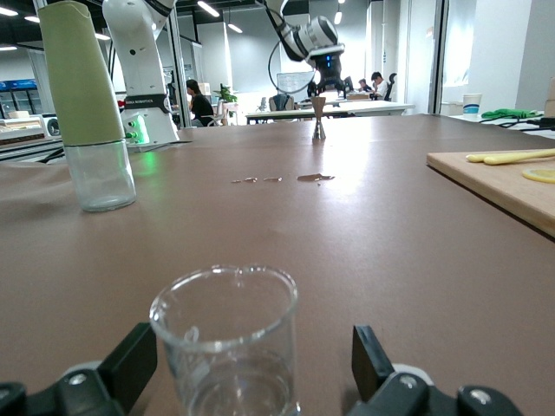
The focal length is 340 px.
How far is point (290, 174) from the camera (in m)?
0.548
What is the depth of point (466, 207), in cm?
35.0
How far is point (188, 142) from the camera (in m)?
1.048
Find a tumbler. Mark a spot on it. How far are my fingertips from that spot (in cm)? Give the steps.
Where the fingertips would meet: at (257, 331), depth ≈ 16.4 cm
Tumbler: at (227, 347), depth ≈ 13.8 cm
Forward = object depth - fingertip depth = 13.8 - 16.4 = -2.6 cm
Right of the fingertips ≈ -1.1 cm
Down from the fingertips ≈ -0.3 cm
Distance = √(forward² + right² + down²) = √((-2.6)² + (-1.1)² + (-0.3)²) = 2.8 cm
